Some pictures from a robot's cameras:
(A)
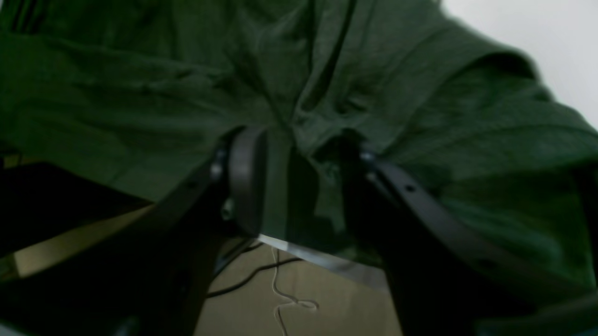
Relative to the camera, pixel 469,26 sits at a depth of 12.4 cm.
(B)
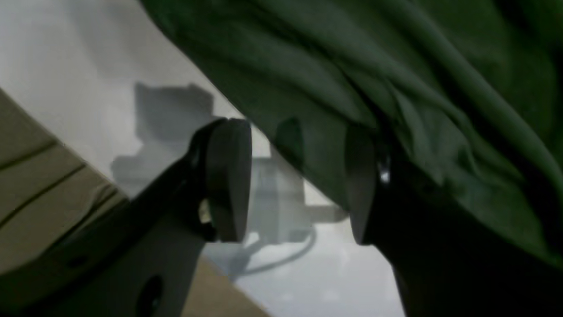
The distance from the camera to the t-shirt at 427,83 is 16.0 cm.
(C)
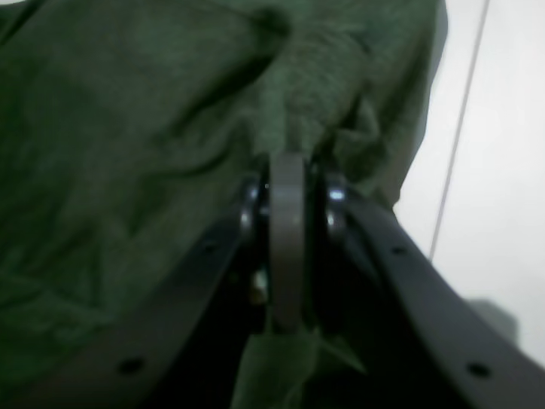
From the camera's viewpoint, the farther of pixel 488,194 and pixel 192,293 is pixel 488,194.
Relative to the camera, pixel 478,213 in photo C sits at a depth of 15.9 cm.
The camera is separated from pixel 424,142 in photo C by 16.7 cm.
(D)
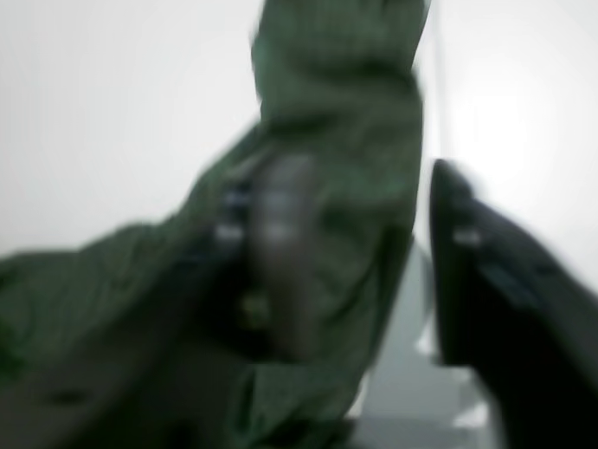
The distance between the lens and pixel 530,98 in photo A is 11.5 cm.
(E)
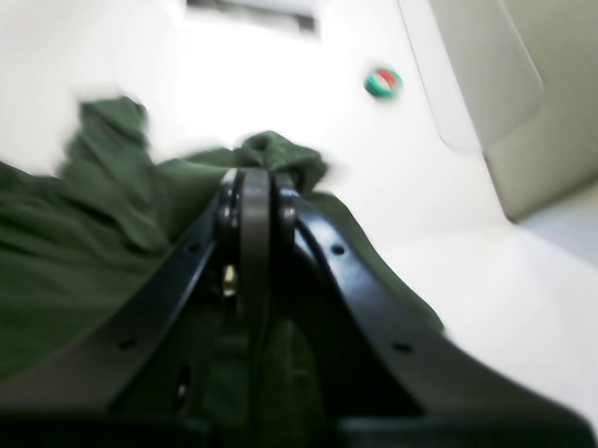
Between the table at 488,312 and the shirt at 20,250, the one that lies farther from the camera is the table.
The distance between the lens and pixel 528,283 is 43.7 cm.
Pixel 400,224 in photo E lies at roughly 41.8 cm from the camera.
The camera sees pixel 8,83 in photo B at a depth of 16.3 cm.
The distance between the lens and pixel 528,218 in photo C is 15.1 cm.
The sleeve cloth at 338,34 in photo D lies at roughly 19.1 cm from the camera.
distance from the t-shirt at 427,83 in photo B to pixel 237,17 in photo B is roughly 11.2 cm
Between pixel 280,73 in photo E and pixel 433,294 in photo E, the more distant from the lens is pixel 280,73 in photo E.
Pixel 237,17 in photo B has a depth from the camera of 14.9 cm.
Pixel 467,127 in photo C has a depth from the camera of 16.1 cm.
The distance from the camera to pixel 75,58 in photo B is 16.1 cm.
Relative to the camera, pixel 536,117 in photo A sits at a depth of 11.4 cm.
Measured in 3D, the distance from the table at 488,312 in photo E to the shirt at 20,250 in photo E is 47.6 cm.
